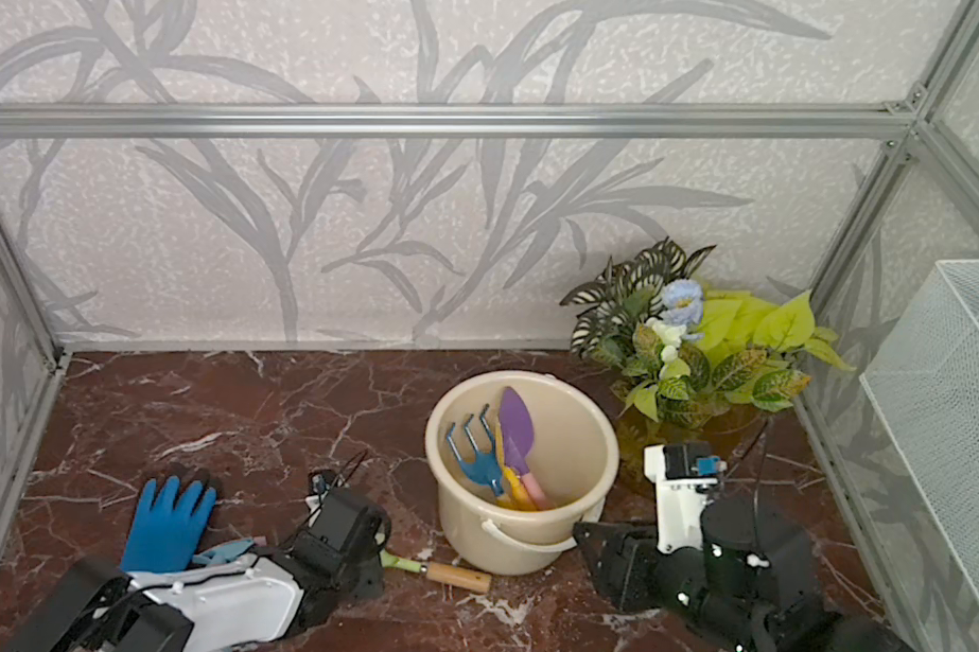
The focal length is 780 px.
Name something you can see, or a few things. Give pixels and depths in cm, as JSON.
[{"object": "potted green plant", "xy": [692, 356], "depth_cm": 92.2}]
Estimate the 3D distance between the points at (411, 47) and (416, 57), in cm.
1.3
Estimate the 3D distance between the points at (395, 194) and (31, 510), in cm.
65.2
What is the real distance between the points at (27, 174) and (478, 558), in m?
0.77
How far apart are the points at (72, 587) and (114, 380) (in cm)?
73.5
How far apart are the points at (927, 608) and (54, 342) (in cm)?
128.7
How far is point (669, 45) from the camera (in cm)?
92.2
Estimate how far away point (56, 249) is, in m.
1.13
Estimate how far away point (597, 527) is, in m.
0.69
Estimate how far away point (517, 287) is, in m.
1.19
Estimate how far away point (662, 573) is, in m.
0.64
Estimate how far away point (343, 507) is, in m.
0.75
